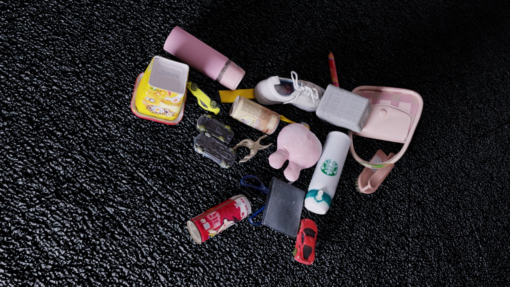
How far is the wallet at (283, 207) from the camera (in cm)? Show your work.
Edges: (289, 184), (278, 231)
Physical size across the line of sight: about 11.5 cm
Apparent size = sqrt((289 - 278)^2 + (231 - 184)^2) = 48 px
Focal length: about 370 px
Depth = focal length * physical size / apparent size = 370 * 11.5 / 48 = 88.6 cm
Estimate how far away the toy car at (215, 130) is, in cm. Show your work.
Edges: (197, 119), (233, 137)
Physical size across the line of sight: about 9.3 cm
Apparent size = sqrt((233 - 197)^2 + (137 - 119)^2) = 40 px
Depth = focal length * physical size / apparent size = 370 * 9.3 / 40 = 86.0 cm
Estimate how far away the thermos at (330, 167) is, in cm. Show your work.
Edges: (341, 132), (314, 212)
Physical size across the line of sight: about 21.6 cm
Apparent size = sqrt((341 - 314)^2 + (212 - 132)^2) = 84 px
Depth = focal length * physical size / apparent size = 370 * 21.6 / 84 = 95.1 cm
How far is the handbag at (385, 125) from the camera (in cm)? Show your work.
Edges: (383, 86), (383, 168)
Physical size across the line of sight: about 22.2 cm
Apparent size = 168 - 86 = 82 px
Depth = focal length * physical size / apparent size = 370 * 22.2 / 82 = 100.2 cm
